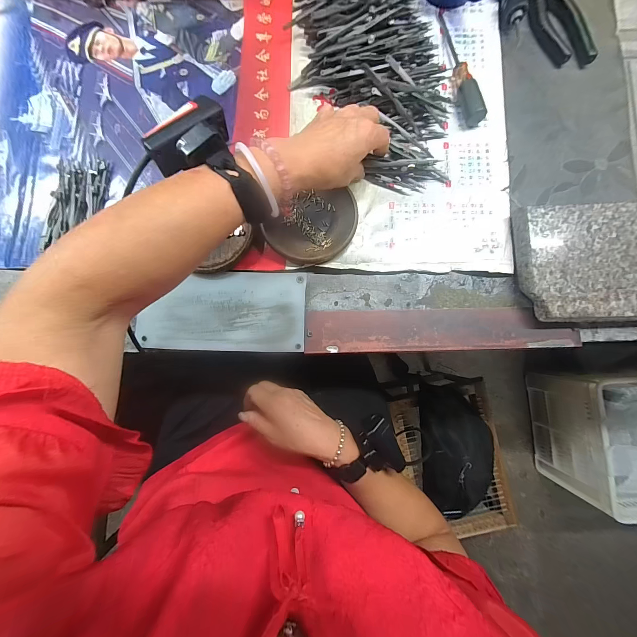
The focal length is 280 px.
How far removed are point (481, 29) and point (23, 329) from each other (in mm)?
590

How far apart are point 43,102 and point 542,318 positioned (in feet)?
2.211

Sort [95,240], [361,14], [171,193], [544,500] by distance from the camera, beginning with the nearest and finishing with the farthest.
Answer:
[95,240] < [171,193] < [361,14] < [544,500]

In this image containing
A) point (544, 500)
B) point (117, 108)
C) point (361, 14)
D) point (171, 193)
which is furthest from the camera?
point (544, 500)

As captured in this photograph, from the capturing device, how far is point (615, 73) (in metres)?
0.371

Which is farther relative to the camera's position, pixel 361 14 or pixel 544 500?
pixel 544 500

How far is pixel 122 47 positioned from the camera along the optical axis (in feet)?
1.224

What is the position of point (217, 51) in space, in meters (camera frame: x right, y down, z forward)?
(-0.134, -0.353, 0.372)

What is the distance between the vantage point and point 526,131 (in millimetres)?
362

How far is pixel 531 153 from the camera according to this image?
36.0 centimetres

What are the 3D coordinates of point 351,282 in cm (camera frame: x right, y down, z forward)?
(4.0, -4.4, 34.3)

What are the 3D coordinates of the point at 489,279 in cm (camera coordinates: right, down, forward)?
(20.8, -4.8, 34.3)

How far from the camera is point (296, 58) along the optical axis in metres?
0.371

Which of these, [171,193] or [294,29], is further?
[294,29]

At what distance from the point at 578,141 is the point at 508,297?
22.9 centimetres

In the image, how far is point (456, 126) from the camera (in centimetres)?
36.2

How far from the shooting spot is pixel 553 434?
2.903ft

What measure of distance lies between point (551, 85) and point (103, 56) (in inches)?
23.11

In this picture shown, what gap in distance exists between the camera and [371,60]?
0.321m

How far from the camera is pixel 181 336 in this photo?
0.329 meters

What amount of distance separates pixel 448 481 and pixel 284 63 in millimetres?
787

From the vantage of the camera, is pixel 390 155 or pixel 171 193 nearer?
pixel 171 193

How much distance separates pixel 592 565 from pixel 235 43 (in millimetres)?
1664
